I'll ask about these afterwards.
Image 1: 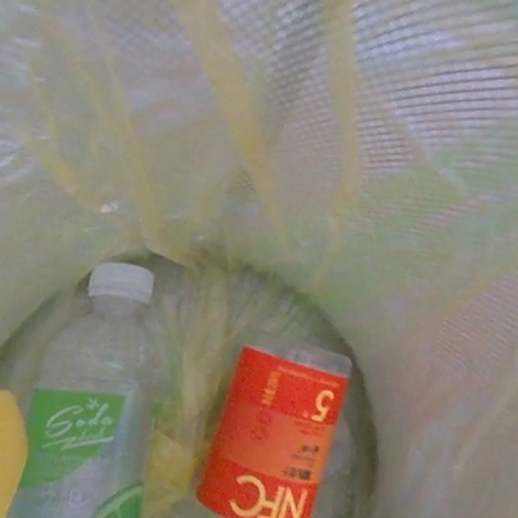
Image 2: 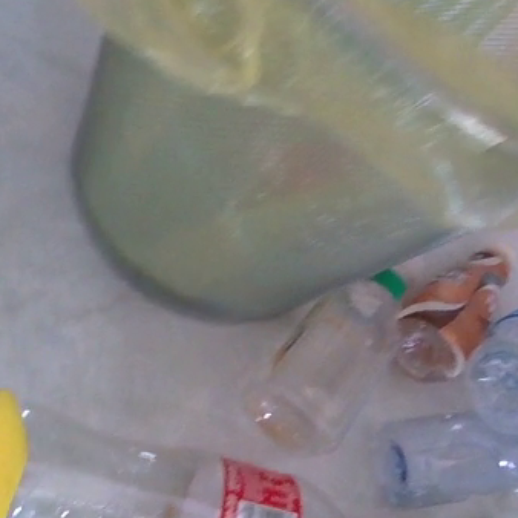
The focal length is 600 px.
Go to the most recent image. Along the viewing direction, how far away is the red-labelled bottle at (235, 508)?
30cm

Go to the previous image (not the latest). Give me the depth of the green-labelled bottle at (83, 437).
27cm

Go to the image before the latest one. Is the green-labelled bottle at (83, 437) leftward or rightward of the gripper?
left

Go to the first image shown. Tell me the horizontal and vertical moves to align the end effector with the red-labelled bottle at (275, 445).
left by 2cm, down by 16cm

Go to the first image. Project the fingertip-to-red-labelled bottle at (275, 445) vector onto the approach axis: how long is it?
14cm

